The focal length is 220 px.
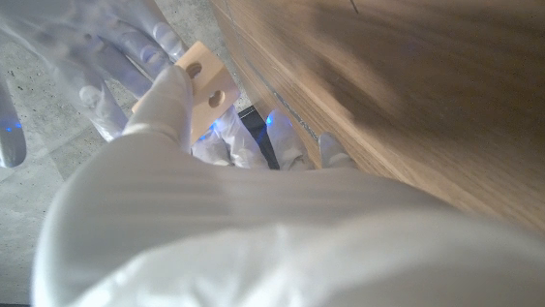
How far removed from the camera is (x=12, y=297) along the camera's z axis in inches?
36.52

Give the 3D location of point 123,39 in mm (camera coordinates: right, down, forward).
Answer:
(-121, -84, 168)

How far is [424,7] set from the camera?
0.110m

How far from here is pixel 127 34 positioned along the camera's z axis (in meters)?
0.168

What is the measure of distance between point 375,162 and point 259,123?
1.944 feet

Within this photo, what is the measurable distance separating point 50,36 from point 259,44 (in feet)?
0.942

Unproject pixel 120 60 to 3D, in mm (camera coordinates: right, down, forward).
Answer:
(-128, -71, 174)

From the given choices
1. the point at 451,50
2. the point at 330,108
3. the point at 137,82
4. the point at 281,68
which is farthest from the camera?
the point at 281,68

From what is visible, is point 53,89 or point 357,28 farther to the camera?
point 53,89

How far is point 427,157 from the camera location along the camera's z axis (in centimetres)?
15.3

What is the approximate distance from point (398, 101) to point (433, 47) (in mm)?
41

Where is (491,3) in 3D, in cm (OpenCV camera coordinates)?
(8.1, -5.1, 8.9)

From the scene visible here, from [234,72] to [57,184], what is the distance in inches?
29.18

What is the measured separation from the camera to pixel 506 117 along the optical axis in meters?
0.101

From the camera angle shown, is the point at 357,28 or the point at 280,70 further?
the point at 280,70

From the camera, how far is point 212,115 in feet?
0.462

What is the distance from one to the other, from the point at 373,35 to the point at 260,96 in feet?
1.538

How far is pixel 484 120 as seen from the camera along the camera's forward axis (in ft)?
0.361

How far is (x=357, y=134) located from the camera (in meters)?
0.222

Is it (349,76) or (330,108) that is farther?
(330,108)

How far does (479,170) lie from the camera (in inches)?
4.89

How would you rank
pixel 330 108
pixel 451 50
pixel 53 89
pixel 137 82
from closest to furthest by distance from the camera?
pixel 451 50, pixel 137 82, pixel 330 108, pixel 53 89
